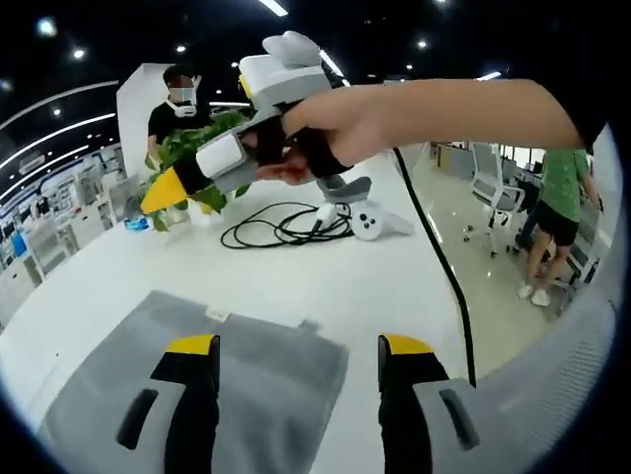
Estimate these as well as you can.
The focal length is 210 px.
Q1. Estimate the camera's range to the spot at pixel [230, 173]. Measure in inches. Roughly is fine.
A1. 6 inches.

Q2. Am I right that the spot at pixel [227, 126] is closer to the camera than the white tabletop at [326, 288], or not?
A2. No.

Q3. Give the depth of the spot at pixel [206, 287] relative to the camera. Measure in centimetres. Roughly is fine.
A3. 31 centimetres.

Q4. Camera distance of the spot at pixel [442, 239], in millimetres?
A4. 2046 millimetres.

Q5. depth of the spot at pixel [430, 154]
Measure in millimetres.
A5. 5041 millimetres.

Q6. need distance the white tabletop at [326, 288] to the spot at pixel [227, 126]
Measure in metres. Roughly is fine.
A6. 0.44 metres.

